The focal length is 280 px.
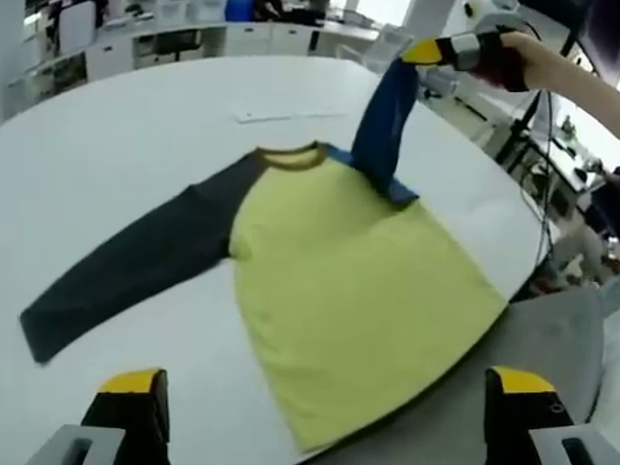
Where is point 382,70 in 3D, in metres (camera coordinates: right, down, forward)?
(0.641, -1.512, 2.214)

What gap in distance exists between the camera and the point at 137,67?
5.934 ft

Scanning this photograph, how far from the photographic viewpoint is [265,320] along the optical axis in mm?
284

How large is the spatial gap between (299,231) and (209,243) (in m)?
0.119

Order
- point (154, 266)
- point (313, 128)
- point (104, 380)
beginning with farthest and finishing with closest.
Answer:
point (313, 128) > point (154, 266) > point (104, 380)

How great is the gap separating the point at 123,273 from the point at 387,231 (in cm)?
37.1

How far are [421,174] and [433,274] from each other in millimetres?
271

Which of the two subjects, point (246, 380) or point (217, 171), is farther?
point (217, 171)

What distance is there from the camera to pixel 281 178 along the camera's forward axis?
0.445m

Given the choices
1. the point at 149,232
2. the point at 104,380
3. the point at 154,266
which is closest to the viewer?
the point at 104,380

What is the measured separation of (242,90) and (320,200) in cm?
48.4

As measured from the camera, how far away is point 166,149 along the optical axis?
1.506 ft

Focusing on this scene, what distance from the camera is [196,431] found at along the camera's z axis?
0.195 m

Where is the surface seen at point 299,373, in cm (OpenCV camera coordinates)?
(-1.2, 13.9, 25.3)

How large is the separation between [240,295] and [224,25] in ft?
7.798

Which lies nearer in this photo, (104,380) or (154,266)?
(104,380)

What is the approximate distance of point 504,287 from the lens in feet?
1.276

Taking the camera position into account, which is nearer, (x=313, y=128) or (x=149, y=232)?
(x=149, y=232)

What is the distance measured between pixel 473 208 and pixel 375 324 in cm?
38.3

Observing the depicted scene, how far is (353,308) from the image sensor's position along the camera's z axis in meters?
0.313

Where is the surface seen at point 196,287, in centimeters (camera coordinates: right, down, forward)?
(-13.0, 6.1, 29.6)

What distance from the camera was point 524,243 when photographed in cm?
49.4

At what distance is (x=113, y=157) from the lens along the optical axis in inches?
16.64
